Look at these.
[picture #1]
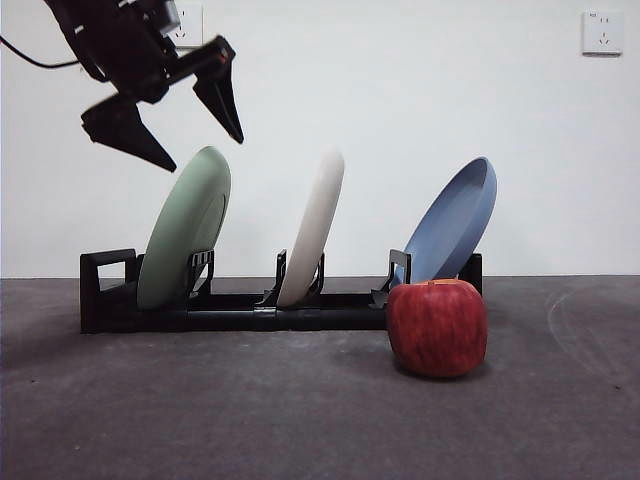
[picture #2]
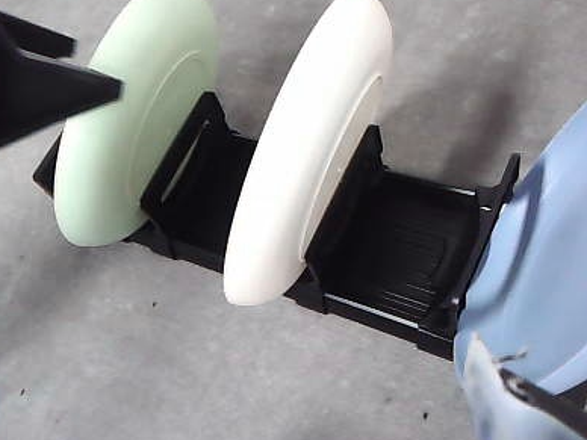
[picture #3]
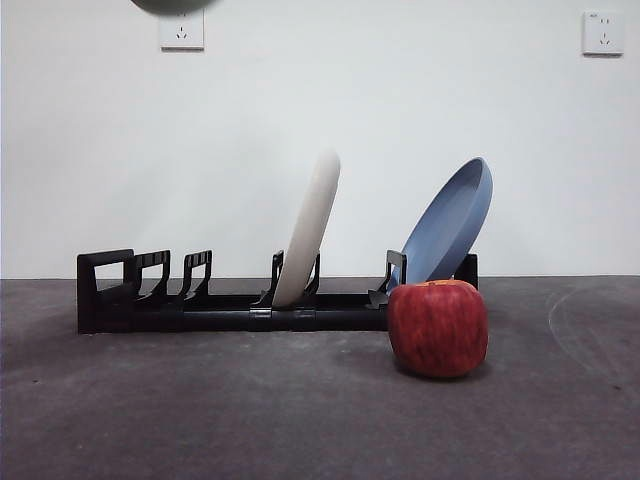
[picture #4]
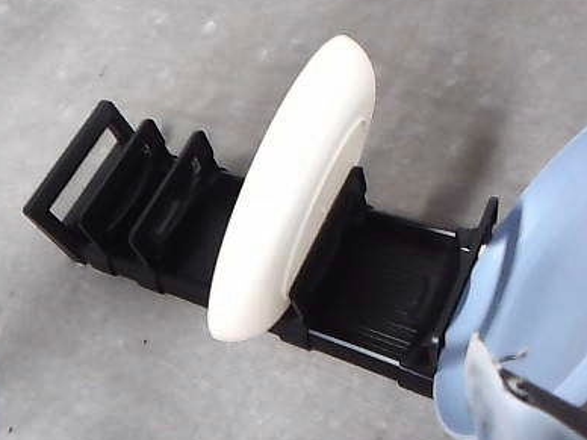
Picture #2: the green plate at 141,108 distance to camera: 41.4 centimeters
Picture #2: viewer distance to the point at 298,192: 34.5 centimeters
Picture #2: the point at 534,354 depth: 32.2 centimeters
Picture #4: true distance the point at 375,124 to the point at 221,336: 25.4 centimeters
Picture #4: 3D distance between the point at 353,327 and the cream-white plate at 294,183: 17.2 centimeters
